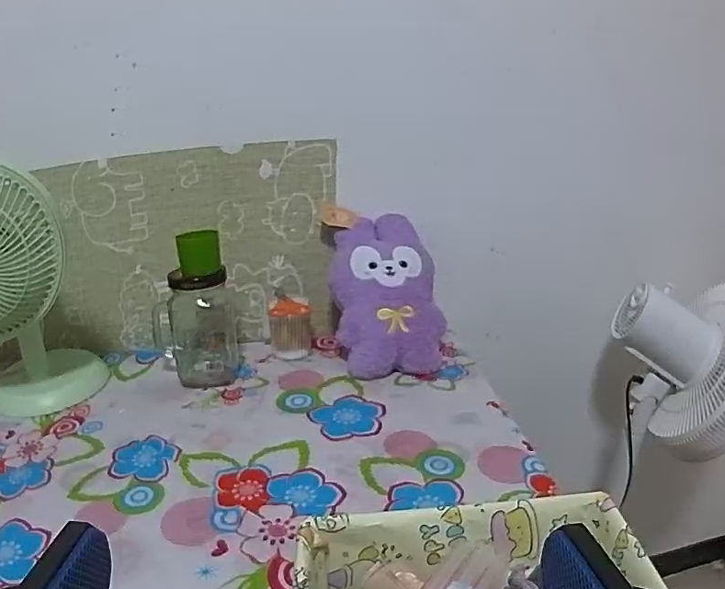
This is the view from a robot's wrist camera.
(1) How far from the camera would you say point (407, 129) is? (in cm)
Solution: 75.6 cm
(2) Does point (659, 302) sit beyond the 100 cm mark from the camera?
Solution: nope
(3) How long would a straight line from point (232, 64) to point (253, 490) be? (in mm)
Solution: 533 mm
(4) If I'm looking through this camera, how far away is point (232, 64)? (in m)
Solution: 0.694 m
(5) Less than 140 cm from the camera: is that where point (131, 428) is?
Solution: yep
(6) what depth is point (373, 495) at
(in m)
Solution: 0.471 m
